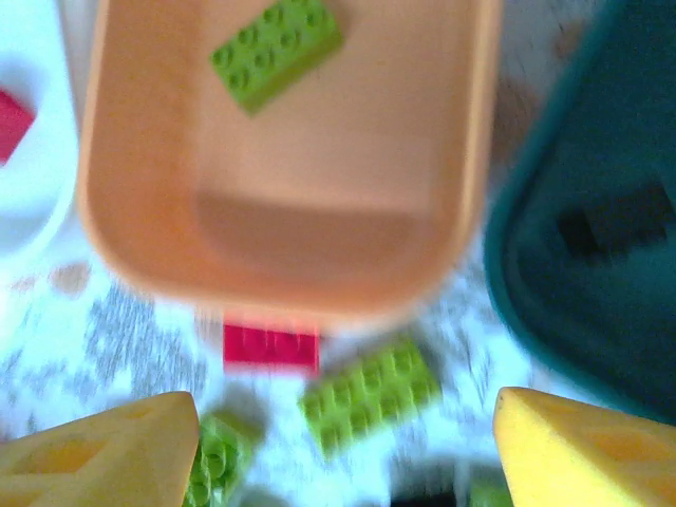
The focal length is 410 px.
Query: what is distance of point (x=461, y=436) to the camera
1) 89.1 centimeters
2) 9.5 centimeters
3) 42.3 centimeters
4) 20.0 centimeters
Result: 4)
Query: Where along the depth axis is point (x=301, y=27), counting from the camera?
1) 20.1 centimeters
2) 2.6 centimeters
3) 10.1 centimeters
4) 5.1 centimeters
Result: 1)
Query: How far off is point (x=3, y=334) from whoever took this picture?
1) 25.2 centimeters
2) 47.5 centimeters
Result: 1)
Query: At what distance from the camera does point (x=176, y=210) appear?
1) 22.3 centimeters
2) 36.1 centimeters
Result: 1)
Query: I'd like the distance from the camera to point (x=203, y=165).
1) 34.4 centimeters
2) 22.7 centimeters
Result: 2)
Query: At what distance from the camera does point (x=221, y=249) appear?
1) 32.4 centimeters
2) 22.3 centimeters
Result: 2)
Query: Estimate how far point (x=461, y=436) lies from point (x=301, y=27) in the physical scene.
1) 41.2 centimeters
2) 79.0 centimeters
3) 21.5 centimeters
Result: 3)
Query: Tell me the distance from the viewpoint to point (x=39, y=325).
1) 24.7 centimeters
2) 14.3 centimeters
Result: 1)
